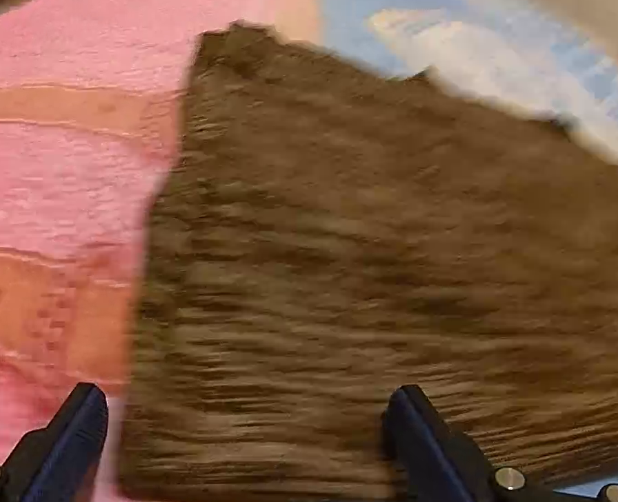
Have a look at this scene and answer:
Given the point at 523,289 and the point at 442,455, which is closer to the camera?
the point at 442,455

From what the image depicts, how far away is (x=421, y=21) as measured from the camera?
0.418 m

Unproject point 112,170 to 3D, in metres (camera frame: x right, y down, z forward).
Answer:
(-0.078, -0.033, 0.155)

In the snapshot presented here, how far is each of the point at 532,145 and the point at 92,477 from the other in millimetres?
291

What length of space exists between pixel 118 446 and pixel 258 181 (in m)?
0.097

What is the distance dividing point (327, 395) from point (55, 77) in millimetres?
221

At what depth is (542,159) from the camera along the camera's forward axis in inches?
9.36

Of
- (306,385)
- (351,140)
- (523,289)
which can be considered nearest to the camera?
(306,385)

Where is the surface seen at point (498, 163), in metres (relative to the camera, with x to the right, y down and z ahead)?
(0.107, -0.049, 0.217)

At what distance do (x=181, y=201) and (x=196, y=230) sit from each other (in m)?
0.014

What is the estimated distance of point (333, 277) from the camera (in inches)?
5.22

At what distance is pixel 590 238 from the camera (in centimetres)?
19.6

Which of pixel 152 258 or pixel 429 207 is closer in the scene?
pixel 152 258

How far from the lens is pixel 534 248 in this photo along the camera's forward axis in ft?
0.566

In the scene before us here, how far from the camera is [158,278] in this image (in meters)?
0.115

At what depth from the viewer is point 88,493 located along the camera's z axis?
0.274 feet

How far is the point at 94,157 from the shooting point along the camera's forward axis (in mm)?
158

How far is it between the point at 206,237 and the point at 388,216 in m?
0.070

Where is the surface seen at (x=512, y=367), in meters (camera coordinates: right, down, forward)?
(0.071, 0.038, 0.130)

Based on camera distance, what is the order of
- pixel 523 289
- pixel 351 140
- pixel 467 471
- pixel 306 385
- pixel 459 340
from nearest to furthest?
pixel 467 471 < pixel 306 385 < pixel 459 340 < pixel 523 289 < pixel 351 140

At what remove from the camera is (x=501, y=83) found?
1.109 ft

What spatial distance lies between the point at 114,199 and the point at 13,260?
0.147 feet

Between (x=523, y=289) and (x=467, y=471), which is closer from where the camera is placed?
(x=467, y=471)
